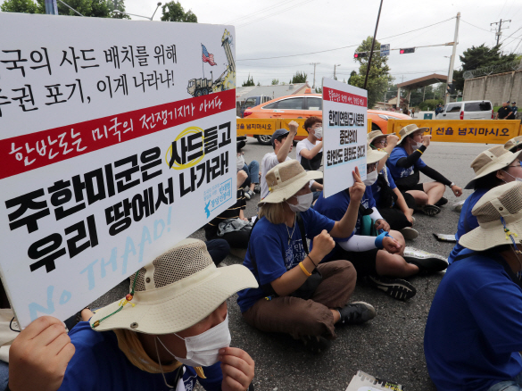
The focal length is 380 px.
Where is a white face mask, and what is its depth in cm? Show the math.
Position in the image: (204, 345)
Edge pixels: (178, 361), (229, 331)
Size in the image = √((229 − 178)² + (361 − 331)²) = 59 px
True size ≈ 13.9 cm
Distance = focal length × true size ÷ size in the image = 380 × 13.9 ÷ 59 = 89.5 cm
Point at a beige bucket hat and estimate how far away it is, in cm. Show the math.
Position in the image: (174, 292)
Edge pixels: (92, 326), (242, 265)
Size in the image = √((242 − 92)² + (326 − 265)²) = 162 px
True size ≈ 35.7 cm
Distance = focal length × true size ÷ size in the image = 380 × 35.7 ÷ 162 = 83.7 cm
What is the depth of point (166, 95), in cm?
83.7
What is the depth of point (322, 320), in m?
1.548
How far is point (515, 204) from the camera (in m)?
1.227
